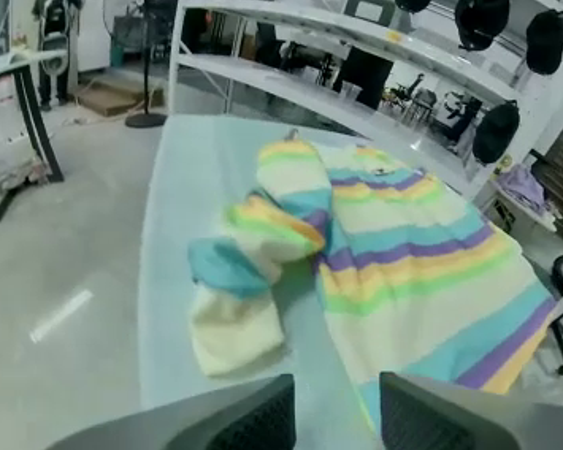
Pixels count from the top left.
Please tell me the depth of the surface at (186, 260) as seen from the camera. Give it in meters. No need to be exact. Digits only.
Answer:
0.21
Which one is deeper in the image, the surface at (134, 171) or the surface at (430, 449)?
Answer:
surface at (134, 171)
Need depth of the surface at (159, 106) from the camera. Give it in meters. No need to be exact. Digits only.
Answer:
2.59
